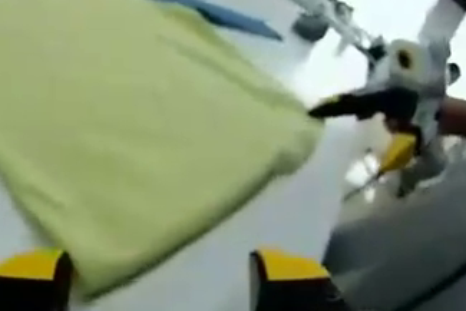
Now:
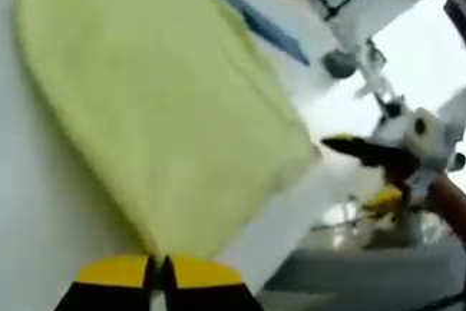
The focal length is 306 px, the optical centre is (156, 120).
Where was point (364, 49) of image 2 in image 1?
[329, 5]
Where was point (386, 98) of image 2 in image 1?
[365, 43]
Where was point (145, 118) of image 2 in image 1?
[123, 143]
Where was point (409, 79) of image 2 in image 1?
[379, 19]
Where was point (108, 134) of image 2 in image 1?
[85, 173]
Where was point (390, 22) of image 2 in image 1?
out of view
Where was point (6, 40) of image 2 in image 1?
out of view
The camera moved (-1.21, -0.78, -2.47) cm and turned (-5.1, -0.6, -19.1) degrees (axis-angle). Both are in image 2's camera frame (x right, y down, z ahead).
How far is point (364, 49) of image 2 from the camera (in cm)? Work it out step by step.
Same point in image 1: (329, 5)
Lens distortion: too large to triangulate
Depth ~ 304.9 cm
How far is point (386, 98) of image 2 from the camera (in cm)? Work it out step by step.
Same point in image 1: (365, 43)
Lens distortion: too large to triangulate
Depth ~ 288.0 cm
